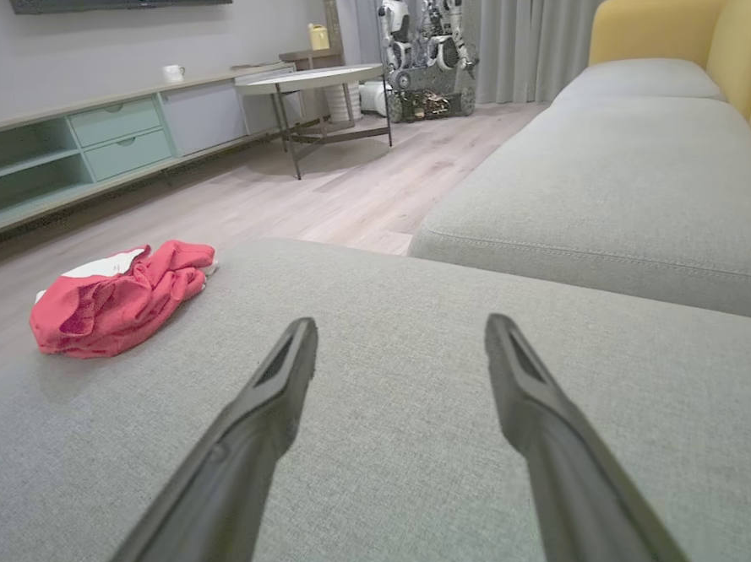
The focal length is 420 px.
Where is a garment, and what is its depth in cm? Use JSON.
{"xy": [106, 300], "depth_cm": 38.8}
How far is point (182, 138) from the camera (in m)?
2.200
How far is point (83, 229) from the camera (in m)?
1.897
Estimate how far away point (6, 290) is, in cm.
143.1
